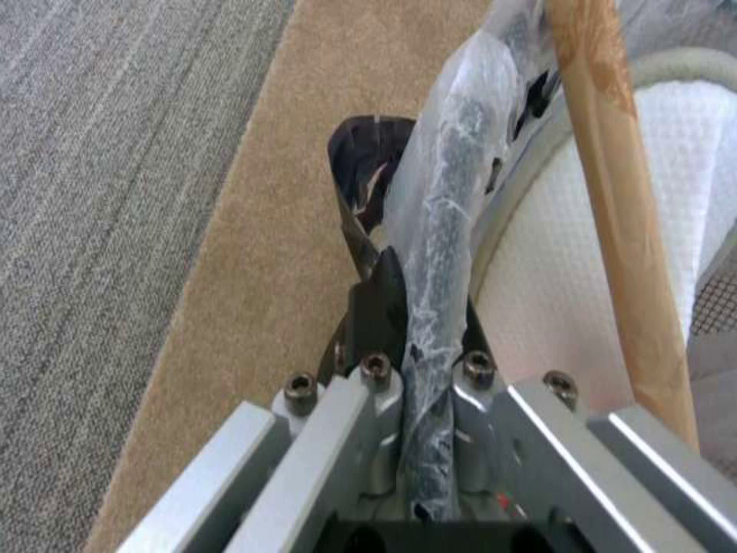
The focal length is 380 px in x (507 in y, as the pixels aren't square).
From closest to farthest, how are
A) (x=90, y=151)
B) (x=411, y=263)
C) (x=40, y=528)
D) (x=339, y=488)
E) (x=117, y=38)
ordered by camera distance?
(x=339, y=488), (x=411, y=263), (x=40, y=528), (x=90, y=151), (x=117, y=38)

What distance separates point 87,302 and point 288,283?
21.4cm

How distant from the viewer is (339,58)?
57.9cm

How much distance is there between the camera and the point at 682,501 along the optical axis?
64 millimetres

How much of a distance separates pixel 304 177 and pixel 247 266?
11.9 centimetres

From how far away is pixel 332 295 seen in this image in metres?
0.451

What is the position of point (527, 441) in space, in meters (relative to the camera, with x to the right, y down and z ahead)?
(0.033, 0.025, 0.078)

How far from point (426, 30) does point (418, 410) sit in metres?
0.644

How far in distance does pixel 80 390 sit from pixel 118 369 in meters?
0.036

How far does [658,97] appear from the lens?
0.482 ft

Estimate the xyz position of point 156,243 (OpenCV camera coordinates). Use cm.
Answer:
(-24.8, -3.2, 43.9)

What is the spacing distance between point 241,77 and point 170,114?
0.104 m

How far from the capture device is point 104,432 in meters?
0.371

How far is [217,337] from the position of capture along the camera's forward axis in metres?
0.413

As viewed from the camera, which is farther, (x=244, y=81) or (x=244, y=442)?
(x=244, y=81)

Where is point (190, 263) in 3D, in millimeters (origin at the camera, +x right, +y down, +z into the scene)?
(-208, -14, 438)

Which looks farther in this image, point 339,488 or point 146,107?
point 146,107

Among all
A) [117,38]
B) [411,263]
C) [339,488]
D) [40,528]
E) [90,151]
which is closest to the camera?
[339,488]

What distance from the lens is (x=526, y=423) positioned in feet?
0.257

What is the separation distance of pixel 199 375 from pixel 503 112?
383 millimetres

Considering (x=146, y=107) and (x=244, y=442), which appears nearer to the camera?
(x=244, y=442)

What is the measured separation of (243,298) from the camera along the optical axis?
1.418 feet

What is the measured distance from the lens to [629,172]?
10.4 centimetres
